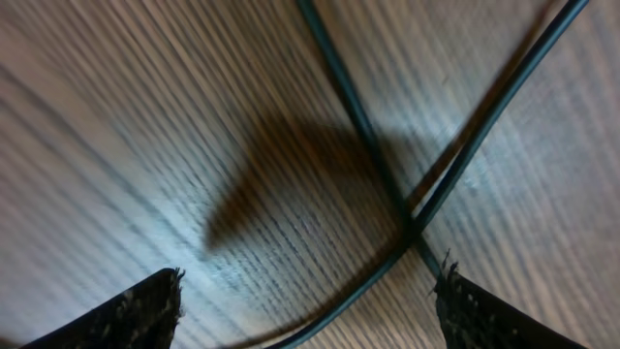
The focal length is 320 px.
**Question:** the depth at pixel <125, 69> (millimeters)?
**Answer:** 96mm

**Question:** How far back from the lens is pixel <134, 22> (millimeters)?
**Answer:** 92mm

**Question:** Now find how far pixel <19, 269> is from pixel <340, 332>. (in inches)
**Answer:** 4.9in

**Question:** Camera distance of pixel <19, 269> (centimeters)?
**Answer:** 11.9cm

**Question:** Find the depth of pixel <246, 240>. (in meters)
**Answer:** 0.111m

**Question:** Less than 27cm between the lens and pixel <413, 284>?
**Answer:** yes

